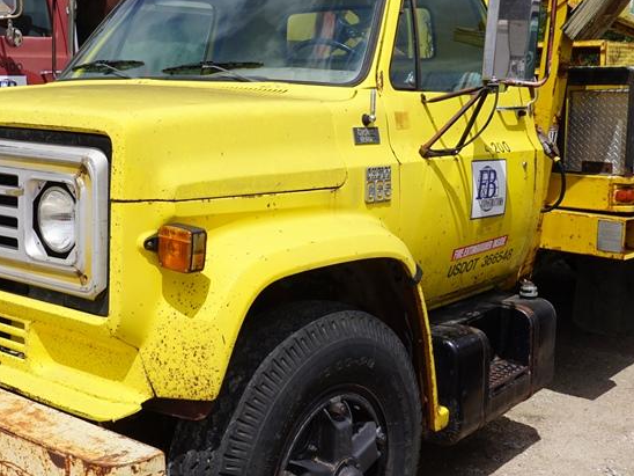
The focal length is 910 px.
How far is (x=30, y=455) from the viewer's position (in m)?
2.37

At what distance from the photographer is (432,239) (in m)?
3.52

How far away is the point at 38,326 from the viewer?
2.76 m

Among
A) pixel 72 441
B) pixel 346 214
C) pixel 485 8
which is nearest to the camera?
pixel 72 441

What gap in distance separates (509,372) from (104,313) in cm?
200

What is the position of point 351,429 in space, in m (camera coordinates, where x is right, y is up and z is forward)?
(0.11, -0.62, 3.04)

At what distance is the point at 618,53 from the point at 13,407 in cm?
520

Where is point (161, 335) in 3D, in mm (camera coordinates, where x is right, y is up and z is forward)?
(-430, -266, 2494)

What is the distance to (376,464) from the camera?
3.22 m

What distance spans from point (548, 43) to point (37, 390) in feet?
9.54

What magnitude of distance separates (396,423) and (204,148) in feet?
4.07

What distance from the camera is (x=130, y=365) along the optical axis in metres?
2.59

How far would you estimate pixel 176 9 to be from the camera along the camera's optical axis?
3.97 metres

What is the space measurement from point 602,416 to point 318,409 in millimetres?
2589

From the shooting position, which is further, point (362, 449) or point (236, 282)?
point (362, 449)

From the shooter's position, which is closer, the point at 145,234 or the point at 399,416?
the point at 145,234

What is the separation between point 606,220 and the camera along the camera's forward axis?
4.50 meters

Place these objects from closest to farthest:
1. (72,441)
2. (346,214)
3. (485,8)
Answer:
1. (72,441)
2. (346,214)
3. (485,8)

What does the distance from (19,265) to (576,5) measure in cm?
337

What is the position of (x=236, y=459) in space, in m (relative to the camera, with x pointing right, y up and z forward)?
(-0.23, -0.63, 2.62)

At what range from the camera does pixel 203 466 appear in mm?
2626

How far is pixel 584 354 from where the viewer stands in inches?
241

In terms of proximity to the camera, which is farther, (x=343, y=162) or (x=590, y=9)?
(x=590, y=9)
